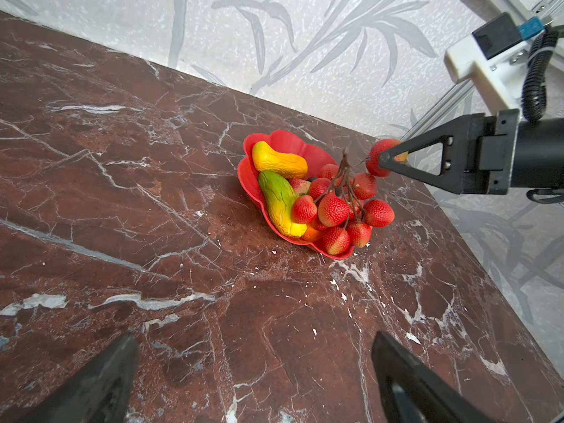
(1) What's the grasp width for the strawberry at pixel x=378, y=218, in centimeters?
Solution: I'd estimate 3.8 centimeters.
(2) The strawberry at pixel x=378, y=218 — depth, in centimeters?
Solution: The camera is 32.4 centimeters from the strawberry at pixel x=378, y=218.
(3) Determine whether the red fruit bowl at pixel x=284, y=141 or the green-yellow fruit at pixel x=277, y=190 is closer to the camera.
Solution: The green-yellow fruit is the nearer one.
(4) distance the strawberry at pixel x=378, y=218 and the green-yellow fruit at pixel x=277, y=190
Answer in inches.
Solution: That's roughly 5.8 inches.
